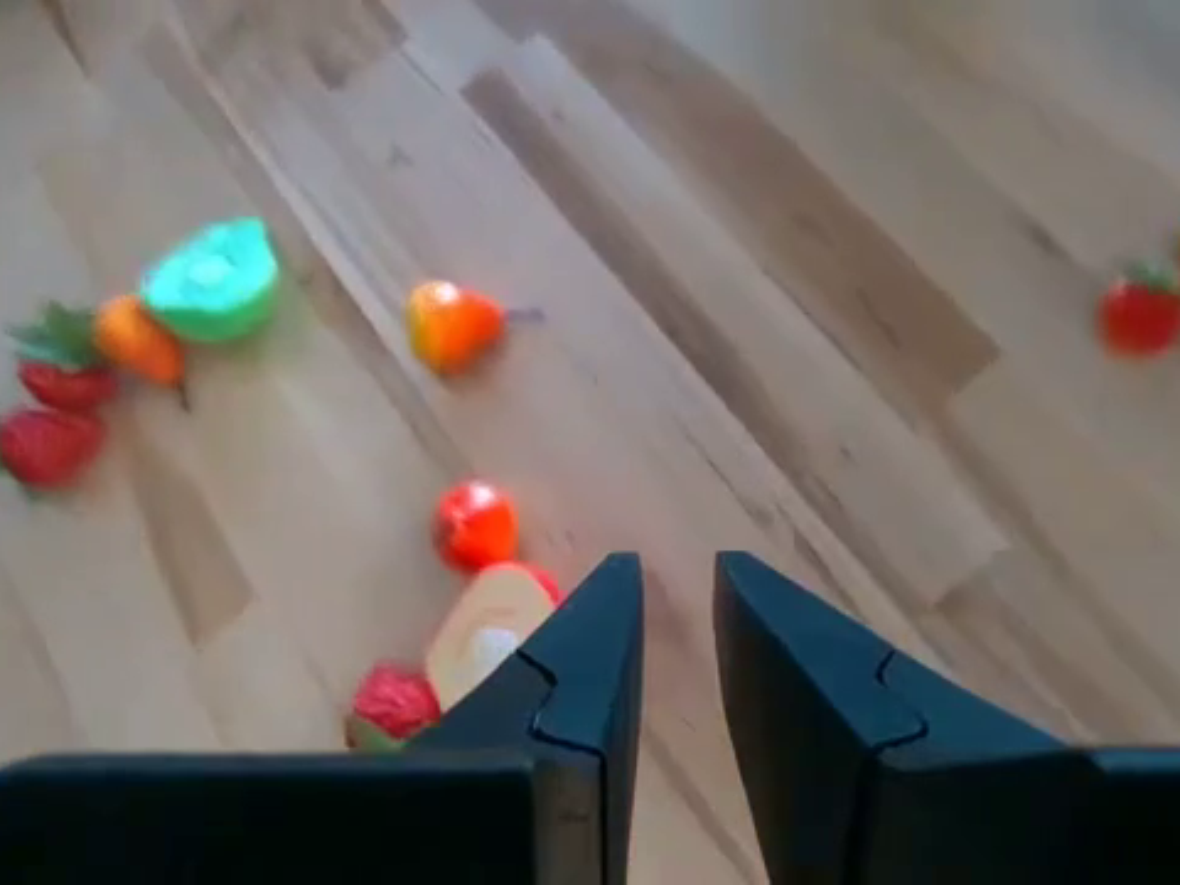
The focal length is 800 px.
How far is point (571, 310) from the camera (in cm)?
30.5
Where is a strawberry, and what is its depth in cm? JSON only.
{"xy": [394, 704], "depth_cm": 25.2}
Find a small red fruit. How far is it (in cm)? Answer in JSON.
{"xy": [473, 522], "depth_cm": 26.6}
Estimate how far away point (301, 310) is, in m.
0.322
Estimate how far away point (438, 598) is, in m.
0.284
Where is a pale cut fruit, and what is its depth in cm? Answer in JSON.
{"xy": [480, 630], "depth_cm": 25.1}
